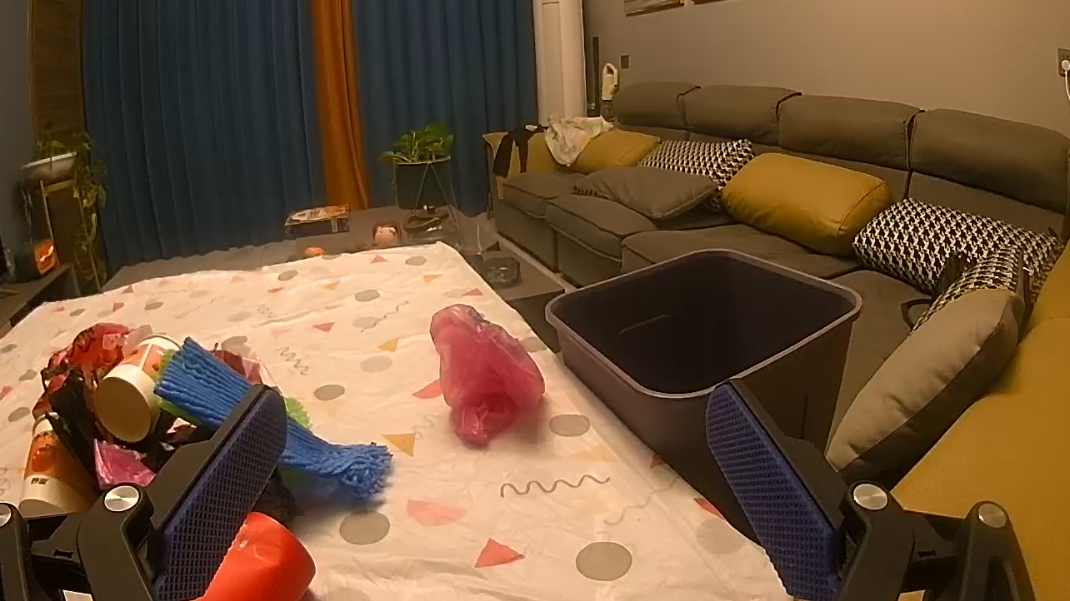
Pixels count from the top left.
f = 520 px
**Question:** Is the pink bag's width under 0.05m?
**Answer:** no

**Question:** Of the grey bin and the pink bag, which one is farther from the camera?
**Answer:** The grey bin sits farther back.

